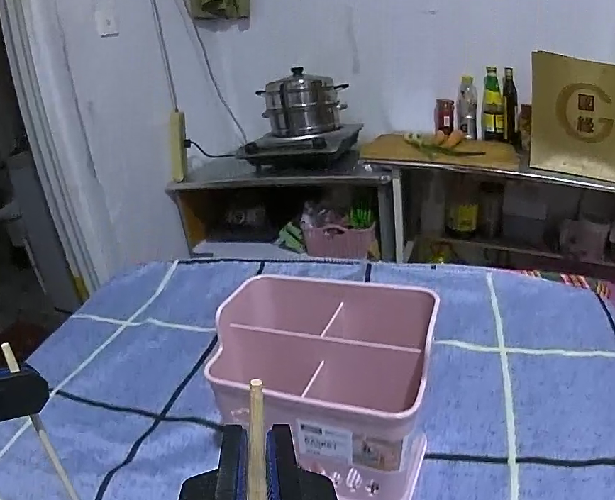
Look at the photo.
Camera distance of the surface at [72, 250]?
It's 51.9 inches away.
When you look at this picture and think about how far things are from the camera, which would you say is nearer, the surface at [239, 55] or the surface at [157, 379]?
The surface at [157, 379] is in front.
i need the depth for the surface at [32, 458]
Looks like 13.4 inches.
